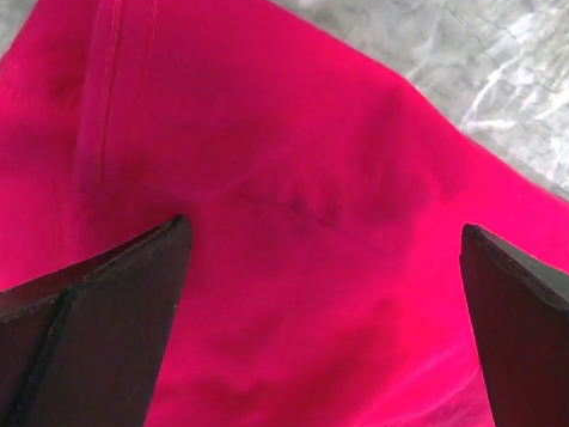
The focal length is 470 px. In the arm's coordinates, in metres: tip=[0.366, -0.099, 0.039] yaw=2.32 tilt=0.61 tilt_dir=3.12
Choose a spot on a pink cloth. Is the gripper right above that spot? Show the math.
Pink cloth: pixel (157, 92)
Where the gripper would land: (301, 204)
Offset right in the image ≈ -0.041 m
Offset up in the image ≈ 0.045 m
Image right, in the arm's axes = (cos(yaw), sin(yaw)) = (cos(2.32), sin(2.32)) = (-0.681, 0.732)
Image up, in the arm's axes = (-sin(yaw), cos(yaw)) = (-0.732, -0.681)
Move = offset right · image right + offset up · image up = -0.041 · (-0.681, 0.732) + 0.045 · (-0.732, -0.681) = (-0.005, -0.061) m
Target = tip + move = (0.366, -0.099) + (-0.005, -0.061) = (0.361, -0.160) m
Length of the move = √((-0.005)² + (-0.061)²) = 0.061 m
Lined up (within 0.02 m)? 0.061 ≥ 0.02, so no
